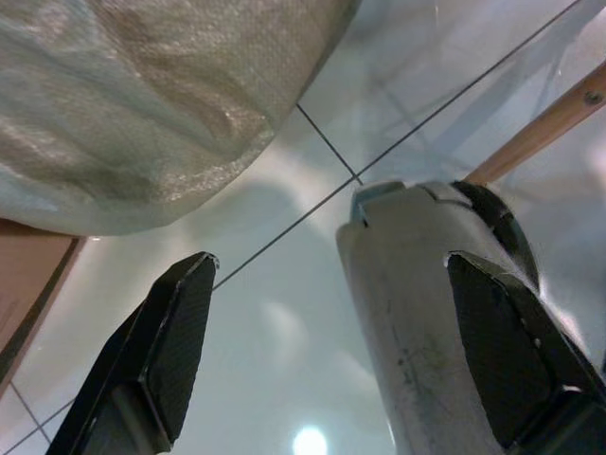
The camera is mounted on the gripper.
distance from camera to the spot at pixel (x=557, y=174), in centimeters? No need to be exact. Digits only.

43

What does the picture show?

A black two-fingered gripper over a shiny tiled floor, with a scuffed grey-white object, a woven-looking sack or sheet and a wooden leg-like piece around it.

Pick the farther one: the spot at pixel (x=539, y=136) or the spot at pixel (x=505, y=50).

spot at pixel (x=505, y=50)

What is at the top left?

A shiny, woven-looking sack or sheet

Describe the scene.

A gripper with two black fingers is above a glossy, pale tiled floor. A scuffed grey-white object with a dark rounded part on its side lies at the lower right, with a wooden leg-like piece near it. A shiny, woven-looking sack or sheet fills the upper left, and part of a brown, box-like object is at the left edge.

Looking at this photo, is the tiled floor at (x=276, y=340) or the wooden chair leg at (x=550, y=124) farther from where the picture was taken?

tiled floor

